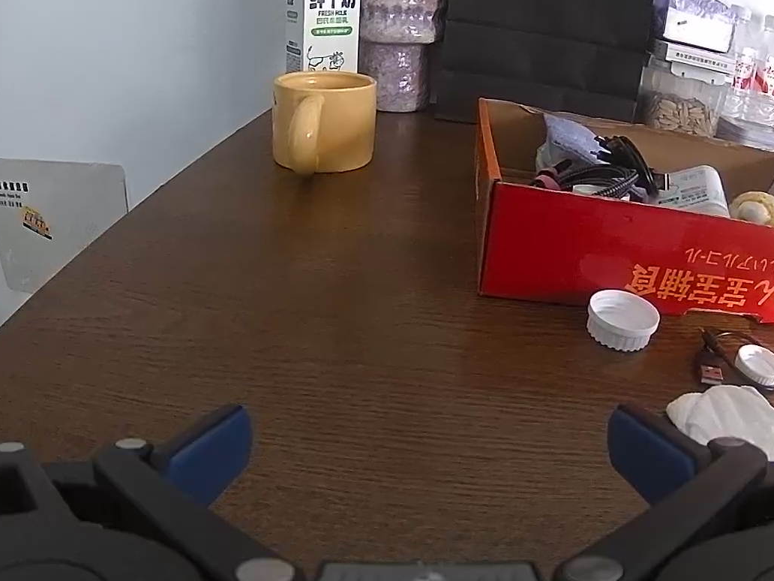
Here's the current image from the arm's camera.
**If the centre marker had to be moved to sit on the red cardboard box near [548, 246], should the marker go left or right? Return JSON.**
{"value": "right"}

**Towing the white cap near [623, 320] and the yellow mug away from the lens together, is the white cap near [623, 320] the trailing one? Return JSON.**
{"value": "yes"}

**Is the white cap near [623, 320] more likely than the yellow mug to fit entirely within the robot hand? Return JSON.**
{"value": "yes"}

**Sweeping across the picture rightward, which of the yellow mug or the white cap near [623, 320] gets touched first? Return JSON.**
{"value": "the yellow mug"}

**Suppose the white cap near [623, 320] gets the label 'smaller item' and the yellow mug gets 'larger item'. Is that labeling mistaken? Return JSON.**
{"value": "no"}

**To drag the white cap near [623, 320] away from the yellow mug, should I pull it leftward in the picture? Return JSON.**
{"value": "no"}

